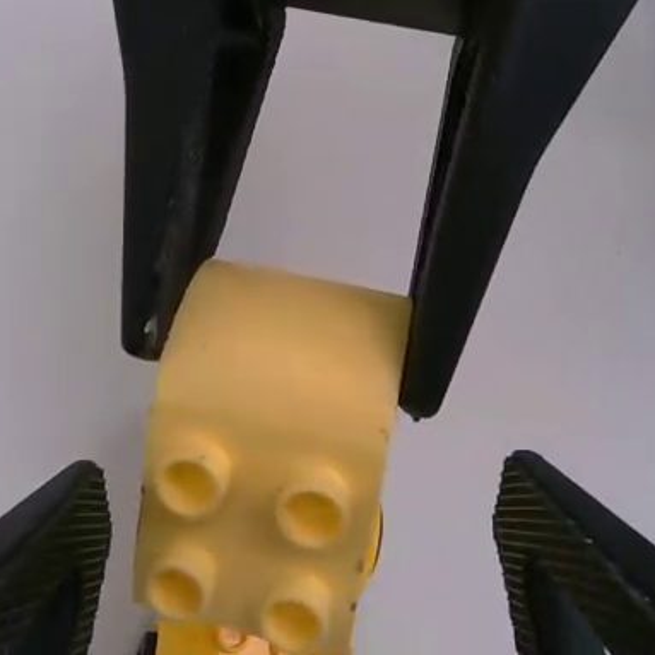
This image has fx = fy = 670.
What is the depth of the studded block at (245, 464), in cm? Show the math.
Real size: about 3.0 cm
Opposite edges: (146, 451), (382, 483)
Size in the image = sqrt((382 - 146)^2 + (483 - 451)^2) = 238 px
Depth = focal length * real size / size in the image = 670 * 3.0 / 238 = 8.4 cm
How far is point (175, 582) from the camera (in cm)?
8.5
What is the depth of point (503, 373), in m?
0.269
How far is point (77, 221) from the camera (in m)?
0.247
